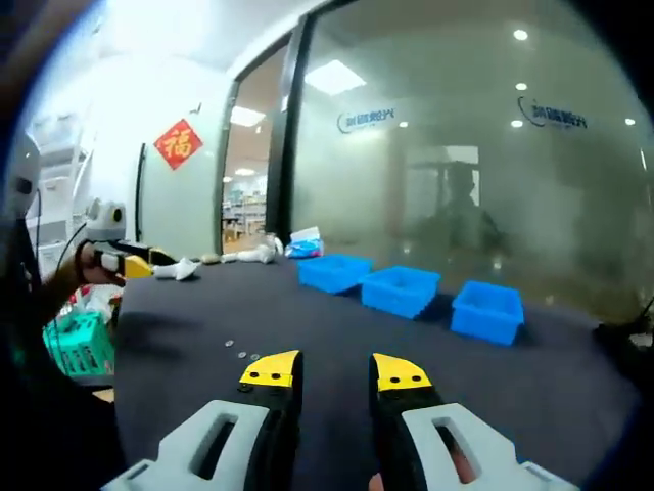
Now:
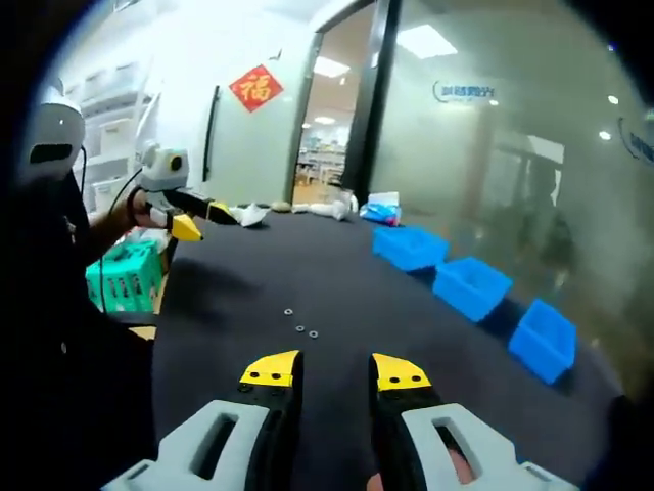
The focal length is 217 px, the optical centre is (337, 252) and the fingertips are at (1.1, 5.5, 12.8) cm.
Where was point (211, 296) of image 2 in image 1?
[158, 342]
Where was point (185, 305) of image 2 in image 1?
[136, 353]
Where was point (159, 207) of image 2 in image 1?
[110, 252]
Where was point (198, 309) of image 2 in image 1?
[149, 355]
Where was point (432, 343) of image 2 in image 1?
[376, 344]
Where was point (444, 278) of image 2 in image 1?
[371, 289]
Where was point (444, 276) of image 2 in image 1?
[370, 287]
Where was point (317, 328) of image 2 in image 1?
[258, 352]
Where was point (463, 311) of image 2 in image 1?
[396, 312]
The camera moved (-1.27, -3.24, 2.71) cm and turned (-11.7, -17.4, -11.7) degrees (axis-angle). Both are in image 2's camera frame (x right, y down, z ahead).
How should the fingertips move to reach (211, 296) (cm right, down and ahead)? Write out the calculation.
Same point in image 1: (158, 342)
Lens distortion: too large to triangulate
Depth ≈ 25.1 cm
Right of the camera ≈ -17.0 cm
Down from the camera ≈ 5.9 cm
From the fingertips = (right, down, depth) − fingertips = (-17.0, 5.9, 25.1) − (1.1, 5.5, 12.8) = (-18.1, 0.4, 12.3) cm
Between the fingers? no
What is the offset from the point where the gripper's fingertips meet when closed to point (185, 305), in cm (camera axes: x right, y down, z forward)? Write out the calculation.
Same point in image 1: (136, 353)
Lens distortion: too large to triangulate
Depth ≈ 22.1 cm
Right of the camera ≈ -19.4 cm
Down from the camera ≈ 6.8 cm
From the fingertips = (right, down, depth) − fingertips = (-19.4, 6.8, 22.1) − (1.1, 5.5, 12.8) = (-20.5, 1.3, 9.3) cm
Between the fingers? no
